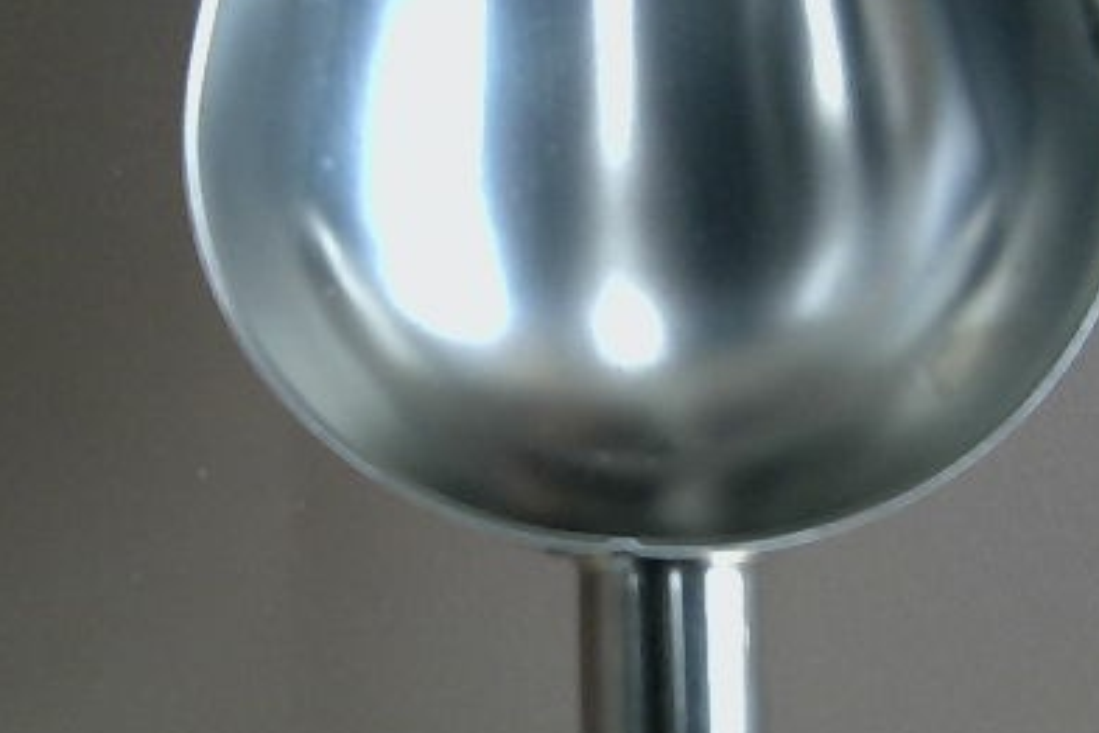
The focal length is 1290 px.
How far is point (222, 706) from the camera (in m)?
0.264
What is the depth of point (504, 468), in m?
0.142
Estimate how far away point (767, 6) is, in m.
0.155
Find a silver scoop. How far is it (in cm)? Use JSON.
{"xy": [658, 121], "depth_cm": 15.1}
